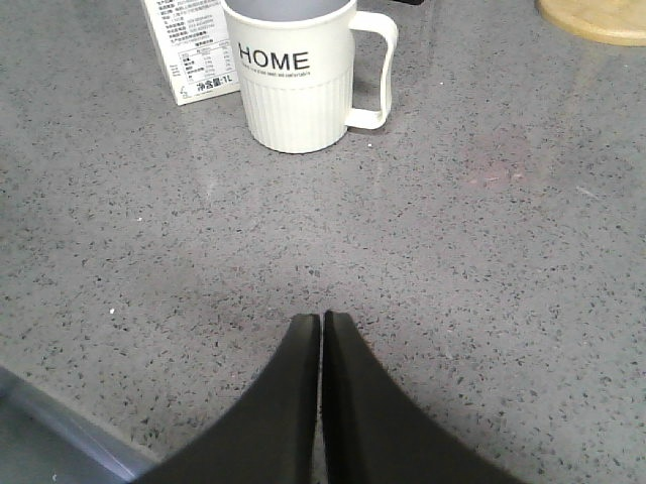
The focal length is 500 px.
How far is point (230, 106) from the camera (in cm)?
38.4
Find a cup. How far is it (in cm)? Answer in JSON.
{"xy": [293, 45], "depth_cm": 28.1}
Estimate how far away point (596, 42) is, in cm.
43.5
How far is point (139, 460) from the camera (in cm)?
21.7
